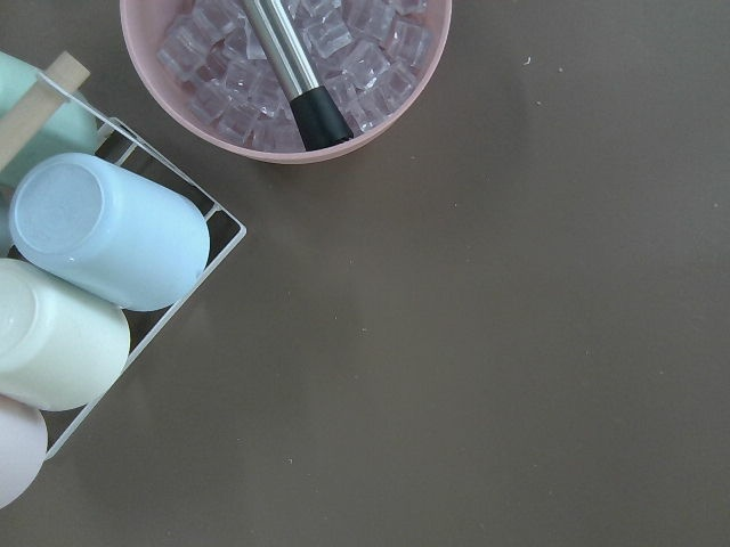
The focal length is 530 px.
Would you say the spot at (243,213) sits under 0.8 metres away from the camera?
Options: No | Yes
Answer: Yes
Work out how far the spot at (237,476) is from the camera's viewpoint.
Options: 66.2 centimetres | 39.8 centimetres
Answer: 39.8 centimetres
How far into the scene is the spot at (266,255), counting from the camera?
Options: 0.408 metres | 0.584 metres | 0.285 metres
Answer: 0.408 metres
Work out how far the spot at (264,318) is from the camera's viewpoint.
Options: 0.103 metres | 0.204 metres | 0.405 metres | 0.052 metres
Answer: 0.405 metres
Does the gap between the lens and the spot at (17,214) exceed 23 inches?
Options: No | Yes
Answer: No
